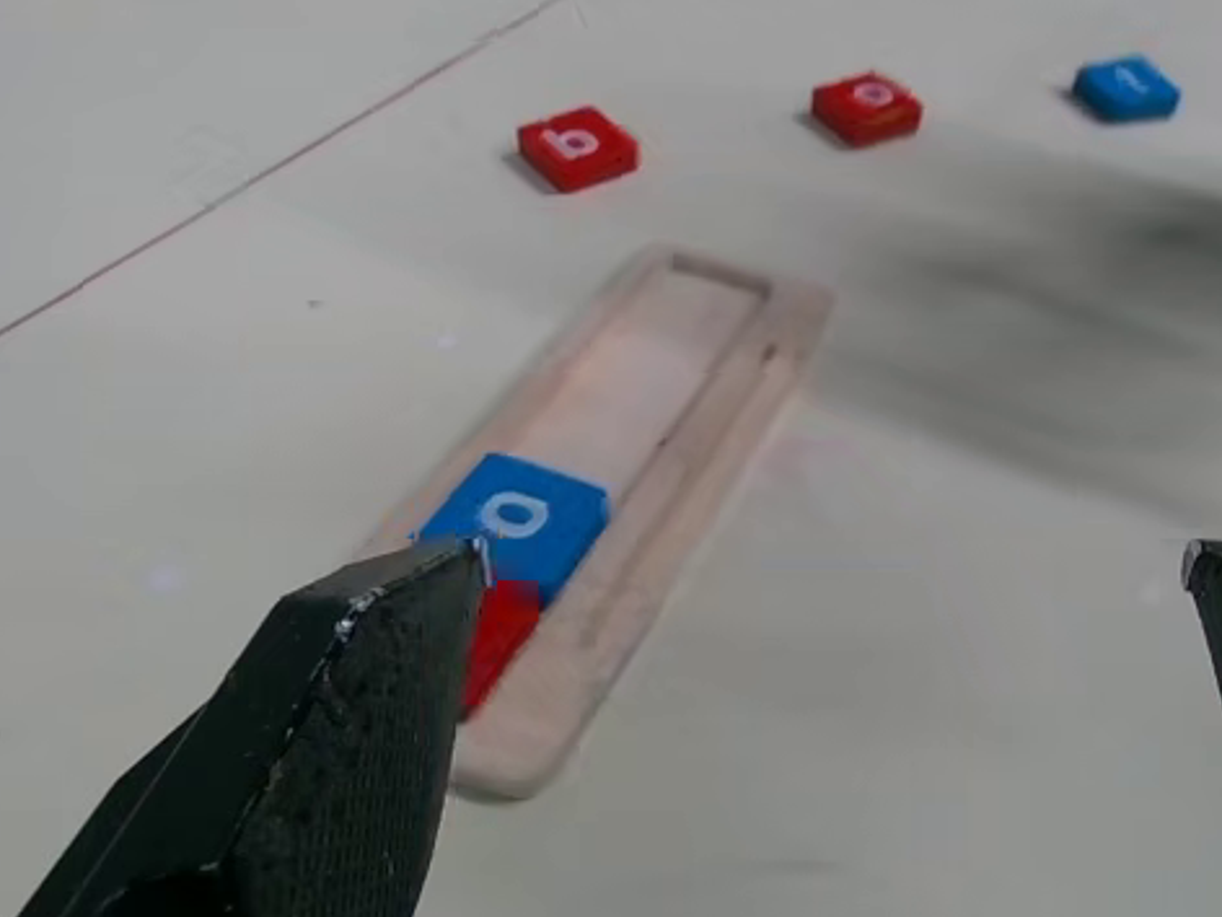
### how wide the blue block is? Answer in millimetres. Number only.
44

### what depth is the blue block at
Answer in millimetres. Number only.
410

